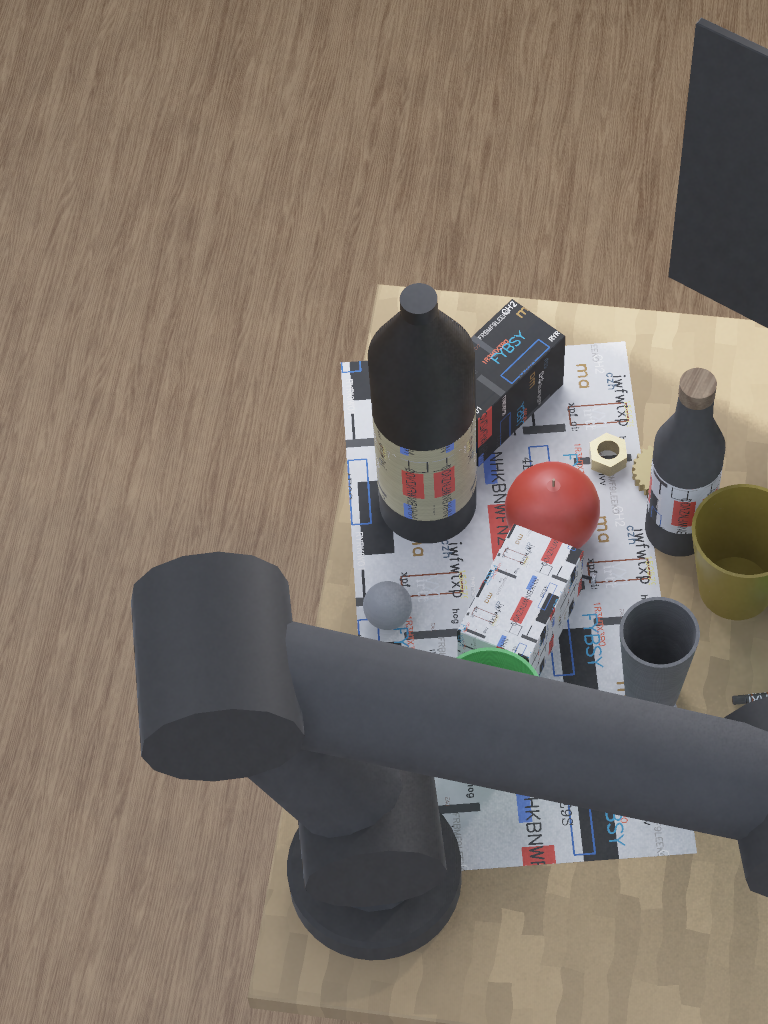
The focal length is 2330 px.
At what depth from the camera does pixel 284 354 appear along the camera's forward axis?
313.3 centimetres

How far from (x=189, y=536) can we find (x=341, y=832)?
130.4 cm

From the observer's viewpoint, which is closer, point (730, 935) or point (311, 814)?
point (311, 814)

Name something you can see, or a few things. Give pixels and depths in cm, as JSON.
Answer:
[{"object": "box", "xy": [513, 373], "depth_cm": 207.5}, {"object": "cup", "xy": [657, 643], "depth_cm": 197.0}]

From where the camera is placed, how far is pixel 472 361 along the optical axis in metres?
1.90

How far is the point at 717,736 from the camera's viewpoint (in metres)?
1.64

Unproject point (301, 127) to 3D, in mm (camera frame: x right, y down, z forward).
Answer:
(-118, -551, 3334)

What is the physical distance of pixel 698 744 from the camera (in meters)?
1.63

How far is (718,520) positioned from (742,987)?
40.1 centimetres

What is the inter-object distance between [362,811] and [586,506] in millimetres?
427

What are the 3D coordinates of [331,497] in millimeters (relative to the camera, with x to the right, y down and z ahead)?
(-68, -19, 3015)

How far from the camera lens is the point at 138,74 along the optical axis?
133.76 inches

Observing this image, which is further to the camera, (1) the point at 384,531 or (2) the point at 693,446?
(1) the point at 384,531

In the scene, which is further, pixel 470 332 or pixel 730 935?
pixel 470 332

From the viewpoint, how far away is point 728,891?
74.87 inches

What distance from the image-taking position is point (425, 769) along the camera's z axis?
1590 mm

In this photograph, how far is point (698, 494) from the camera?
197.4cm

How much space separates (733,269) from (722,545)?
242mm
